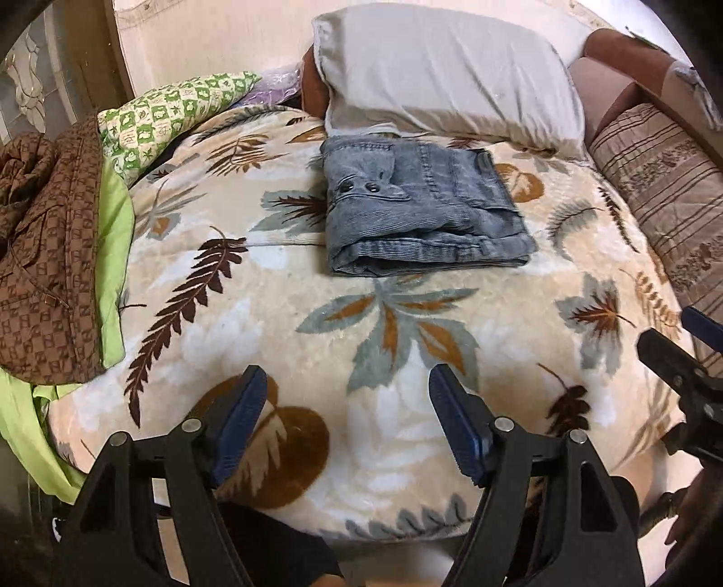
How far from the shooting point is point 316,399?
0.193 m

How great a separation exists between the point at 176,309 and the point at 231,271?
69mm

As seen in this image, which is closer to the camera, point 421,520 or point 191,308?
point 421,520

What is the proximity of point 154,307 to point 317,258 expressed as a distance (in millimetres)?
182

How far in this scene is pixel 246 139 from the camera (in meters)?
0.433

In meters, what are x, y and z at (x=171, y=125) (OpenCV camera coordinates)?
(-0.350, -0.338, 0.393)

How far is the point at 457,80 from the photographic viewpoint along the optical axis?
38.7 cm

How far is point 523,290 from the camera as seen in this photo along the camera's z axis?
25.0cm

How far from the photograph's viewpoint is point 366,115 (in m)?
0.428

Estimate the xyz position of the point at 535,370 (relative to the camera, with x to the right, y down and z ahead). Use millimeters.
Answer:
(164, 66, 196)

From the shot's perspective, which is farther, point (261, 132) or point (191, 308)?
point (261, 132)

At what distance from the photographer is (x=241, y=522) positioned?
0.477ft

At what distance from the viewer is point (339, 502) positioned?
0.158 meters

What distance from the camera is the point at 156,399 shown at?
18.6cm

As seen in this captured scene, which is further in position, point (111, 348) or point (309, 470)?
point (111, 348)

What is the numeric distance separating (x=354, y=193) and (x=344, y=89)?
0.331 metres

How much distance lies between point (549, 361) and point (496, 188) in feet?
0.722

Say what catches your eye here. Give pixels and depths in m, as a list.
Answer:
- white pillow (452, 77): 0.386 m
- green checked cushion (167, 113): 0.380 m
- leaf-patterned blanket (316, 343): 0.220 m
- grey-blue corduroy pants (420, 212): 0.229 m
